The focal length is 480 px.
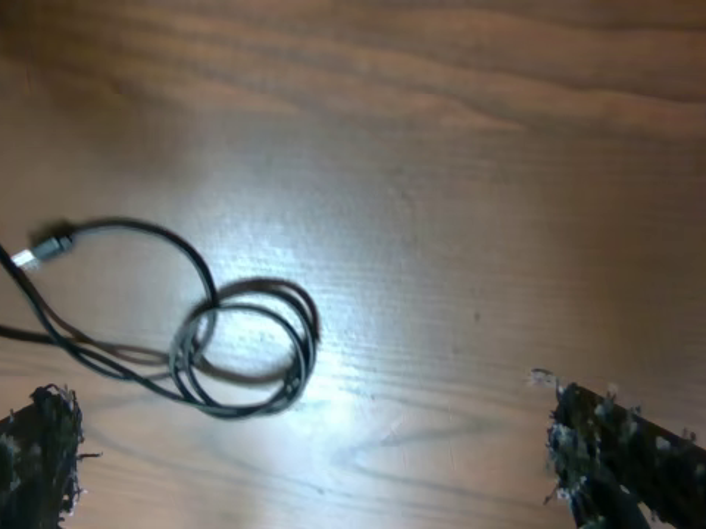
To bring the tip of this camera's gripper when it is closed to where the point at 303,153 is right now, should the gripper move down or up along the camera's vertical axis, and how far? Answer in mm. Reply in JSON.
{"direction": "up", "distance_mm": 92}

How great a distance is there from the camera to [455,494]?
1.110 feet

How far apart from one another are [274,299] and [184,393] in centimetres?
8.4

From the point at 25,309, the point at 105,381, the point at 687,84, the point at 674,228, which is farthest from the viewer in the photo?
the point at 105,381

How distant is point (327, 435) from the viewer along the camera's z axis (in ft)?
1.05

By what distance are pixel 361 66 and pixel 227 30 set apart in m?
0.07

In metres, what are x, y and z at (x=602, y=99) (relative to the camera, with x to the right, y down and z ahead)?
(0.117, -0.078, 0.237)

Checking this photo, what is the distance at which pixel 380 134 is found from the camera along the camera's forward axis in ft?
0.80

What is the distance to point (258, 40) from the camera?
8.88 inches

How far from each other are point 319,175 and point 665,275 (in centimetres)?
19.2

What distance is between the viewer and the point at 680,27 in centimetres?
22.5

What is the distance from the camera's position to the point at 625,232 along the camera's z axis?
263 millimetres

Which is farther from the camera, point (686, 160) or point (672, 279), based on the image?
point (672, 279)

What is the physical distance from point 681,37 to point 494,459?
0.837ft

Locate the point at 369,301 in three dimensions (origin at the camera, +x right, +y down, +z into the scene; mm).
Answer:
(9, 22, 280)

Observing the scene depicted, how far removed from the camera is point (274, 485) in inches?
13.35

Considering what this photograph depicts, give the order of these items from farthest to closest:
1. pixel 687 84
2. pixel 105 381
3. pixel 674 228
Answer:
pixel 105 381
pixel 674 228
pixel 687 84

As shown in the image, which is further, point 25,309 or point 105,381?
point 105,381

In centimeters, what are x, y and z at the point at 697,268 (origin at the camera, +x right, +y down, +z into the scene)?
(18.1, 0.2, 27.0)

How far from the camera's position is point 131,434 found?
1.061ft

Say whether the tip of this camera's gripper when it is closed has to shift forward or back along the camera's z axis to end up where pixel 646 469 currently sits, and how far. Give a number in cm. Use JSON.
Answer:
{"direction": "back", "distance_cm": 2.2}

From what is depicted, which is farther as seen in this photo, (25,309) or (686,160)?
(25,309)

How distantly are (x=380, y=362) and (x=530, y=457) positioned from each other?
0.399 ft

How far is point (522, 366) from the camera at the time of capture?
29.6 cm

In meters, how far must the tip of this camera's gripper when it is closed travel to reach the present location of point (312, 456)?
0.25

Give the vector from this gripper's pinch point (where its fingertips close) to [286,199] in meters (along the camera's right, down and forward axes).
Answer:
(-0.026, -0.070, 0.162)

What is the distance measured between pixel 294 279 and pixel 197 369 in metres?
0.09
